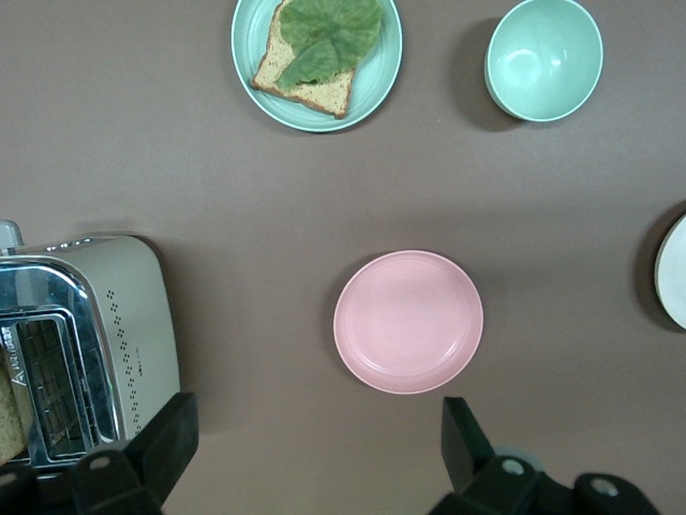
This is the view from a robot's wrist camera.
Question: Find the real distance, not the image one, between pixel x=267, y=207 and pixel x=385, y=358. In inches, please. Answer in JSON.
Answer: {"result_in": 10.1}

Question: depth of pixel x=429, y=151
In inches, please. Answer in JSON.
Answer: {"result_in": 20.8}

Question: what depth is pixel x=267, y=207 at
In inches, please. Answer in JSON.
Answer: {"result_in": 20.9}

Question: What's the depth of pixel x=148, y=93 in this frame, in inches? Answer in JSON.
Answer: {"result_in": 19.6}

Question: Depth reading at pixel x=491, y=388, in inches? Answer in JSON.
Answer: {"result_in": 23.4}

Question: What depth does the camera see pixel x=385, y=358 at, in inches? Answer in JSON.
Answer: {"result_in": 22.5}

